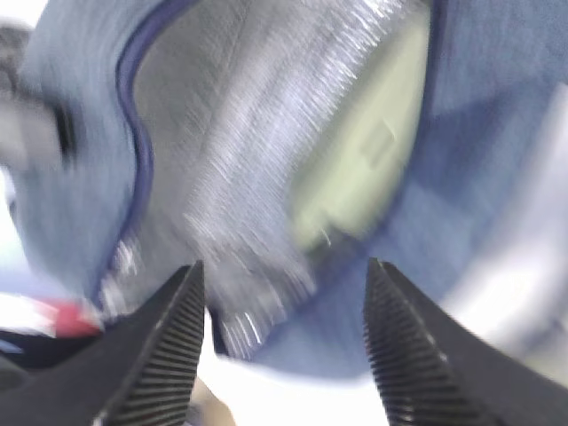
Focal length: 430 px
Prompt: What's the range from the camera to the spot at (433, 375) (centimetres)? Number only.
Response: 7.2

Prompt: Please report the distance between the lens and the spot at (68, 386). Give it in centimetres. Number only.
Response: 6.4

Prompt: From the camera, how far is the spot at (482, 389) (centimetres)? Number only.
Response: 6.3

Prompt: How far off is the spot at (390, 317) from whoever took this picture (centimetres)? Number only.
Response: 9.6

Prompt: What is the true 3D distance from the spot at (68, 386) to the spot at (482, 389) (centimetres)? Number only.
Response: 6.0

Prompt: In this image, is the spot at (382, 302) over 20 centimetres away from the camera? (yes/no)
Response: No

